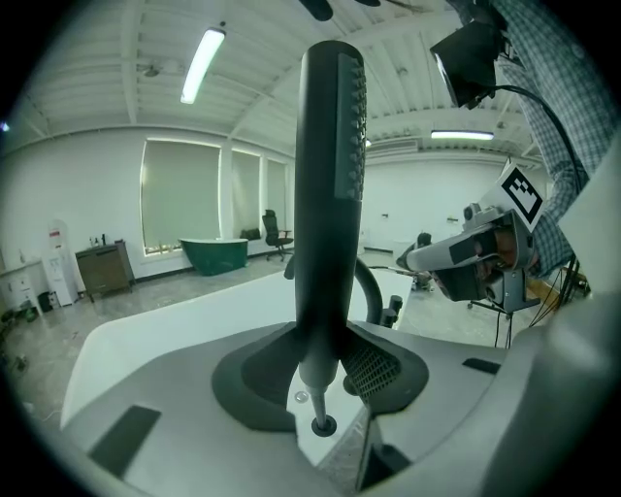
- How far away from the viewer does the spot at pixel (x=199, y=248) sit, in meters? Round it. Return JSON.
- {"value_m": 2.1}
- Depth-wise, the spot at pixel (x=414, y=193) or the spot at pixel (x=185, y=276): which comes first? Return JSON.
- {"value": "spot at pixel (x=185, y=276)"}
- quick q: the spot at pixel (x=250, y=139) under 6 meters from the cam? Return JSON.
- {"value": true}
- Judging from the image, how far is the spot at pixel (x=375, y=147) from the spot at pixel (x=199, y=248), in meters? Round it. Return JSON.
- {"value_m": 4.4}
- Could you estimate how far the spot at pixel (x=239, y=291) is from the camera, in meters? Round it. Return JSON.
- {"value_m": 0.7}
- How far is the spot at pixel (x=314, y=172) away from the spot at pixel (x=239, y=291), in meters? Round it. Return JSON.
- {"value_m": 0.8}
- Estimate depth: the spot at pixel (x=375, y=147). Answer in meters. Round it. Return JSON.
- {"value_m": 3.1}
